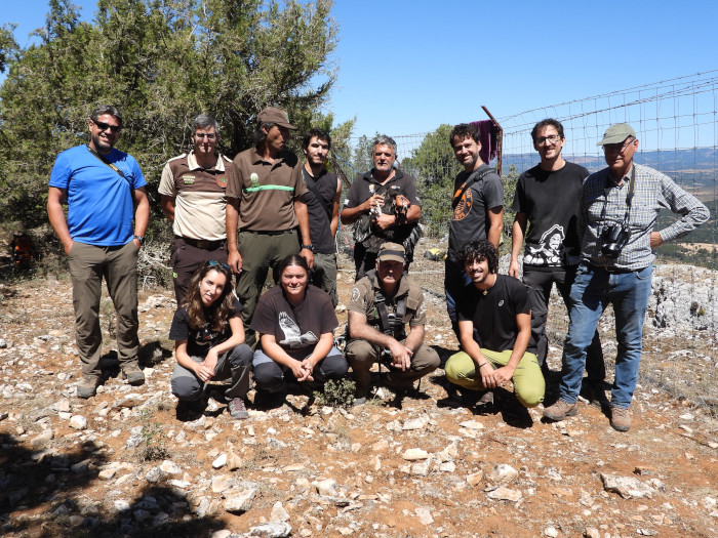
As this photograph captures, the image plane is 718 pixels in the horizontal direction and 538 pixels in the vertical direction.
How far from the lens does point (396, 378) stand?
426cm

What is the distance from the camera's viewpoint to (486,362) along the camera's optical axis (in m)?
3.88

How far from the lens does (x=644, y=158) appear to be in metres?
5.05

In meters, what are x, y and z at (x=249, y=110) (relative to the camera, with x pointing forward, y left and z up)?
(8.60, 1.91, 2.78)

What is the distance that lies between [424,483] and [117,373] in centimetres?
318

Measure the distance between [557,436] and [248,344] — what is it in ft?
8.68

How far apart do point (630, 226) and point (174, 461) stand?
3.58 meters

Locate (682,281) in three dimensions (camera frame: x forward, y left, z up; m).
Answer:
(6.36, -4.19, -0.16)

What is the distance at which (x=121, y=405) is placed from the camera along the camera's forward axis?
4039 mm

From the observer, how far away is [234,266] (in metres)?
4.18

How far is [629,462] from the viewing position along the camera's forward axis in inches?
132

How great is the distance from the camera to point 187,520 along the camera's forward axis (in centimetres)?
273

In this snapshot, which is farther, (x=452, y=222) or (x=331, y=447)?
(x=452, y=222)

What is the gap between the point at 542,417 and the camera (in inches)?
157

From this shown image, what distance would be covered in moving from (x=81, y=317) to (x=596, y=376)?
4536 mm

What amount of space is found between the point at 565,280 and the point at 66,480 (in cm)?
385

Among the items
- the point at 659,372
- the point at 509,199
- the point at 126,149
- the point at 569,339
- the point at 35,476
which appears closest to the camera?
the point at 35,476

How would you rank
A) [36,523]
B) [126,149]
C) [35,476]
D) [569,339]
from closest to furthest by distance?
[36,523] < [35,476] < [569,339] < [126,149]

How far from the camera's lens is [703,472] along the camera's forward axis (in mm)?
3244

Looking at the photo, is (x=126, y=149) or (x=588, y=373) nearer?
(x=588, y=373)

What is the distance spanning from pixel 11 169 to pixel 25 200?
93 cm

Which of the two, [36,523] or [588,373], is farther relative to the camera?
[588,373]

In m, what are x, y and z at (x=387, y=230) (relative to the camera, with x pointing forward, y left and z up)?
(4.34, -0.25, 0.34)
